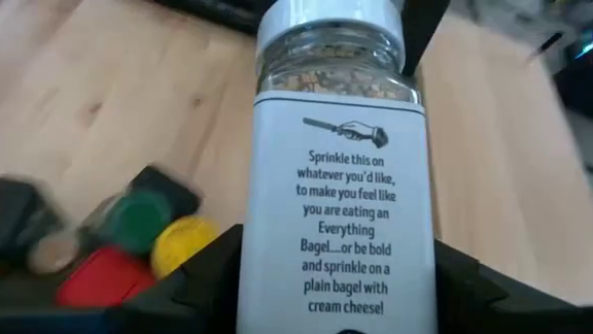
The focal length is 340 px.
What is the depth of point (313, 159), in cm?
7.6
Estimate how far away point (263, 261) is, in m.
0.07
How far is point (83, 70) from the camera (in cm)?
39.4
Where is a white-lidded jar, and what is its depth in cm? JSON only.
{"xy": [338, 313], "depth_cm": 6.8}
